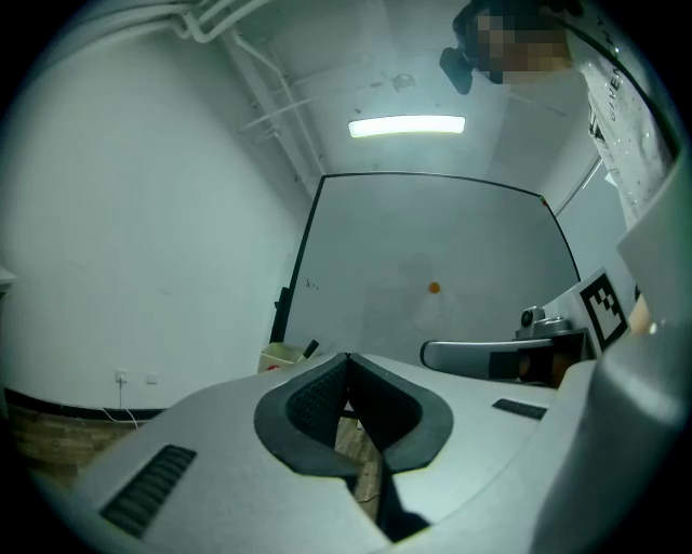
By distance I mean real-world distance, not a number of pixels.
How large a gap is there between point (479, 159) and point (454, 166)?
427 mm

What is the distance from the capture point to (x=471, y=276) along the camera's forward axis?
0.444m

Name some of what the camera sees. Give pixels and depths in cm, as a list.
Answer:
- dark whiteboard marker [310,347]: 34.2 cm

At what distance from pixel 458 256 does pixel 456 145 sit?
2.507m

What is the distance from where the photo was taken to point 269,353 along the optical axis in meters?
0.380

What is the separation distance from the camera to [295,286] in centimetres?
51.6

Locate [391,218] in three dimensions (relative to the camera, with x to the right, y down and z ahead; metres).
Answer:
(0.170, -0.211, 0.565)

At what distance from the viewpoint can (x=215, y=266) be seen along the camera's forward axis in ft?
4.291

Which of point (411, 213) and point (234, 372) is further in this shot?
point (234, 372)

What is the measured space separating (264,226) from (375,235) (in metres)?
1.805

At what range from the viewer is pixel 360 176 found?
67.9 cm

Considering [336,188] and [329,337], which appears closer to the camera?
[329,337]

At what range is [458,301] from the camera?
424mm

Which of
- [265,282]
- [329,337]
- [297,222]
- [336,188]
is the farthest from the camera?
[297,222]

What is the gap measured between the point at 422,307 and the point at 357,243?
28.9cm

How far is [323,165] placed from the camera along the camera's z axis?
2298 mm

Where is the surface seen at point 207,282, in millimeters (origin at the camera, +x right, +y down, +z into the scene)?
(-1263, 66, 1227)

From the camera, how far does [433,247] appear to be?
1.642 ft
